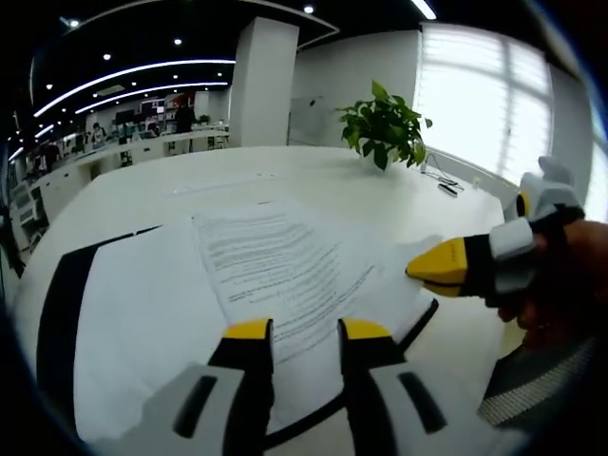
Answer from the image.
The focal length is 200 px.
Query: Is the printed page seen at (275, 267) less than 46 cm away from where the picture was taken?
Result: yes
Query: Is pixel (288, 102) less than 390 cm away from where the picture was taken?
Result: yes
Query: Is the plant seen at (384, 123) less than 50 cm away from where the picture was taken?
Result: no
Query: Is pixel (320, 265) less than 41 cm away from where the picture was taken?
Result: yes
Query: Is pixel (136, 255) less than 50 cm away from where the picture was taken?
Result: yes
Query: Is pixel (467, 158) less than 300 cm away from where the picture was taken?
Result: yes
